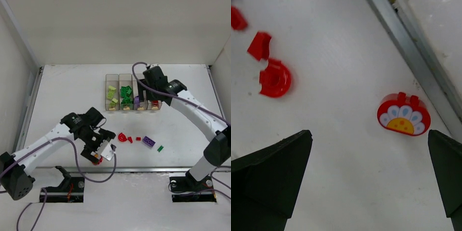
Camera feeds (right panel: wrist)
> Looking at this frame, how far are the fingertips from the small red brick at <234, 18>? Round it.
23 cm away.
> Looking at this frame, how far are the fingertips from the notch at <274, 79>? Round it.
17 cm away.
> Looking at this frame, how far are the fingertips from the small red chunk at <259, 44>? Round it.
19 cm away.
